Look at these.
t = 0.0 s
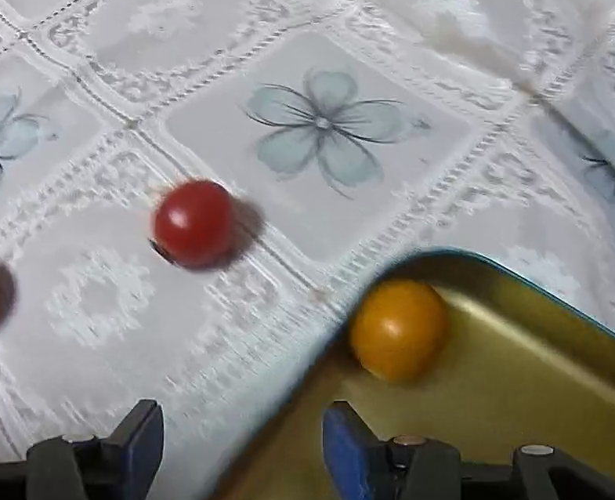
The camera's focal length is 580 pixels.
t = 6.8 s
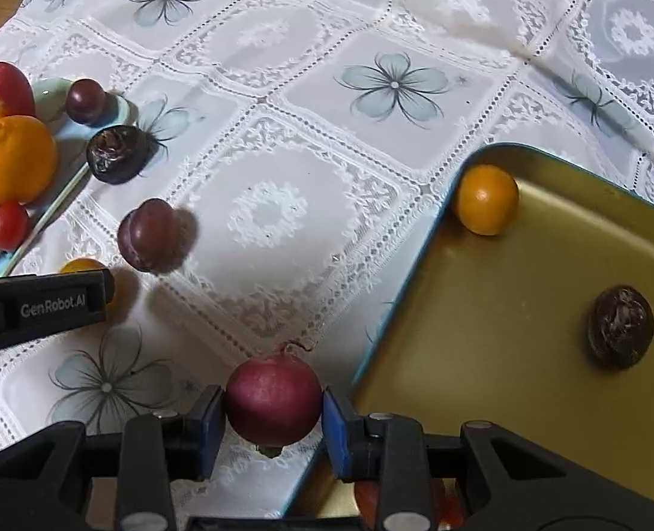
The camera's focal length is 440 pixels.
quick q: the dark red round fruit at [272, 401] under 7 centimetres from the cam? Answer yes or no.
No
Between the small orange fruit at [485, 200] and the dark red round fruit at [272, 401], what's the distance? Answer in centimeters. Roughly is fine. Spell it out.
Sixteen centimetres
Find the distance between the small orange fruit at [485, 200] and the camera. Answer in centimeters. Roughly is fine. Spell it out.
Twenty-two centimetres
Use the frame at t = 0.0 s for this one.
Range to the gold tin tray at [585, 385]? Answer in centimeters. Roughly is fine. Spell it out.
Twenty-two centimetres
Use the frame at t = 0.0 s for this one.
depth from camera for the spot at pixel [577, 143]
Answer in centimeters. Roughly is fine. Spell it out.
Thirty centimetres
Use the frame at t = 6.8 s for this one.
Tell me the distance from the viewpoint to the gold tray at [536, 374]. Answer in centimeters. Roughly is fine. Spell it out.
Twenty-one centimetres
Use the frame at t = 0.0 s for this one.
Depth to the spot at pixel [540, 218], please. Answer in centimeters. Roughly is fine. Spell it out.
Twenty-seven centimetres
